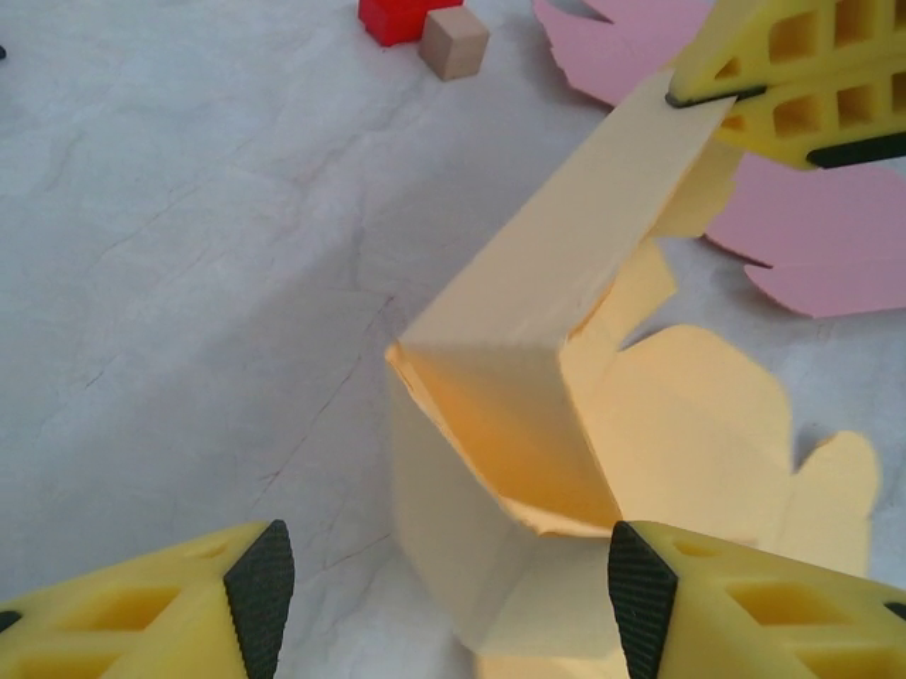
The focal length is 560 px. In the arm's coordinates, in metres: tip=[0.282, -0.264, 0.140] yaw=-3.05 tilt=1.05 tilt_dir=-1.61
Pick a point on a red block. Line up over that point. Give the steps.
Red block: pixel (394, 21)
Spot straight below the gripper: (370, 630)
Gap right in the image ≈ -0.012 m (measured parallel to the ground, though from here the point appears right of the landing spot)
Gap up in the image ≈ 0.339 m
Image right, in the arm's axes = (cos(yaw), sin(yaw)) = (cos(-3.05), sin(-3.05)) = (-0.996, -0.091)
Image up, in the arm's axes = (-sin(yaw), cos(yaw)) = (0.091, -0.996)
Move = gap right × image right + gap up × image up = -0.012 × (-0.996, -0.091) + 0.339 × (0.091, -0.996) = (0.043, -0.337) m
Target = tip + move = (0.282, -0.264) + (0.043, -0.337) = (0.325, -0.601) m
Length of the move = √(0.043² + (-0.337)²) = 0.340 m
Already lined up (within 0.02 m)? 0.340 ≥ 0.02, so no
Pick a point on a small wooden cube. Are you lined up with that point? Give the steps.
Small wooden cube: pixel (455, 38)
Spot straight below the gripper: (370, 630)
Gap right in the image ≈ 0.025 m
Gap up in the image ≈ 0.314 m
Image right, in the arm's axes = (cos(yaw), sin(yaw)) = (cos(-3.05), sin(-3.05)) = (-0.996, -0.091)
Image up, in the arm's axes = (-sin(yaw), cos(yaw)) = (0.091, -0.996)
Move = gap right × image right + gap up × image up = 0.025 × (-0.996, -0.091) + 0.314 × (0.091, -0.996) = (0.004, -0.315) m
Target = tip + move = (0.282, -0.264) + (0.004, -0.315) = (0.286, -0.579) m
Length of the move = √(0.004² + (-0.315)²) = 0.315 m
Lined up (within 0.02 m)? 0.315 ≥ 0.02, so no
